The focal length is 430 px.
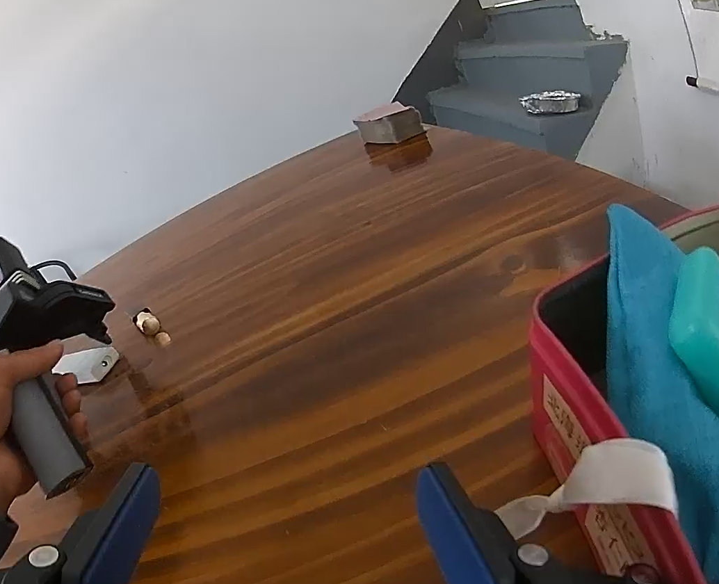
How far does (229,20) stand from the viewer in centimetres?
151.5

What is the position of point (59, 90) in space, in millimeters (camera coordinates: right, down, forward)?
(-1262, -980, 1419)

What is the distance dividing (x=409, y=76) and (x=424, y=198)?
170.5 centimetres

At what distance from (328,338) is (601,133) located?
1.300 meters

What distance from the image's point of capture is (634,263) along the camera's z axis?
12.5 centimetres

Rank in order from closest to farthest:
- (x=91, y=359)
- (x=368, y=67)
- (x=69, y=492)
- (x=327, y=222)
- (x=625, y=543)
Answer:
1. (x=625, y=543)
2. (x=69, y=492)
3. (x=91, y=359)
4. (x=327, y=222)
5. (x=368, y=67)

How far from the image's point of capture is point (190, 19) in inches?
57.77

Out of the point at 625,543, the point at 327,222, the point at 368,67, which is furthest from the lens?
the point at 368,67

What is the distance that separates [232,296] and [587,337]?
300 millimetres

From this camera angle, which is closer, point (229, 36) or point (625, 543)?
point (625, 543)

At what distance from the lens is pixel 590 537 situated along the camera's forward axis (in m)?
0.114

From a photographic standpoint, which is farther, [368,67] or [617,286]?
[368,67]

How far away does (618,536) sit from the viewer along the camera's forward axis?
91 millimetres

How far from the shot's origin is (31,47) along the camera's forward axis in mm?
1276

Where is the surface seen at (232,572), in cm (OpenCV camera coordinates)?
(-5.0, 11.7, 14.6)

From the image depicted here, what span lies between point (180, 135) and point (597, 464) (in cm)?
195.3

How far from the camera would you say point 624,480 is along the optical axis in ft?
0.251

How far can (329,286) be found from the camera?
32.3 centimetres

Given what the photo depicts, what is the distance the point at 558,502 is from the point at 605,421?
27 millimetres

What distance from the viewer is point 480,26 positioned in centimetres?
176.9

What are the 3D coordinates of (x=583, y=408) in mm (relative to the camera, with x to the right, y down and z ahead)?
(65, 30, 107)

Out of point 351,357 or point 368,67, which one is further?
point 368,67

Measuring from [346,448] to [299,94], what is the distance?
1839mm
